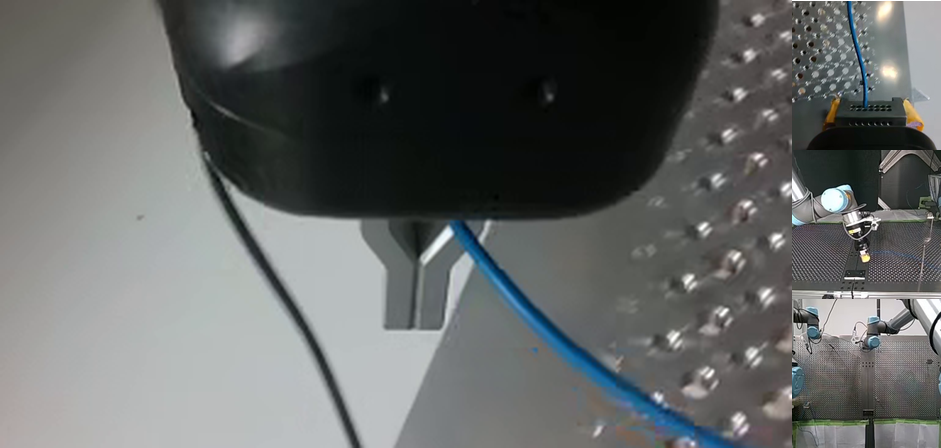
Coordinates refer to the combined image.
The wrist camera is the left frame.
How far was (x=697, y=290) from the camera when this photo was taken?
0.726ft

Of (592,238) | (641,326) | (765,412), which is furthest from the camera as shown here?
(592,238)

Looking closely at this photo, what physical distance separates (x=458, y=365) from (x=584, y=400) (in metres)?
0.038

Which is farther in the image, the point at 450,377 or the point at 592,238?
the point at 592,238

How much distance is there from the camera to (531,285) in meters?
0.236

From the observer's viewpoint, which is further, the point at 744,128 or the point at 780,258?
the point at 744,128

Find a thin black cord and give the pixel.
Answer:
[299,323]

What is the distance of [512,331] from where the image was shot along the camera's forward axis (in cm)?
22.6

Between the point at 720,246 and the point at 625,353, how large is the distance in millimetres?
47

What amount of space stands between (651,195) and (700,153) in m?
0.023

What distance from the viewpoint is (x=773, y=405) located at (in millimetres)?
195

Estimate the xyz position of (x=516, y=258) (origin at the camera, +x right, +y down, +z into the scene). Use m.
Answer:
(0.039, 0.011, 0.243)

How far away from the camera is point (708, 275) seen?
0.224 m

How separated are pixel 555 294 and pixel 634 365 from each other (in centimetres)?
3.3

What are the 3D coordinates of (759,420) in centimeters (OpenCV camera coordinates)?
(9.3, 5.0, 19.4)

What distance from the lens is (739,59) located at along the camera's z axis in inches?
10.91

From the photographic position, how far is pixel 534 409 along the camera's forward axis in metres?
0.208

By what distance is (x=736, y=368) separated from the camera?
8.03 inches
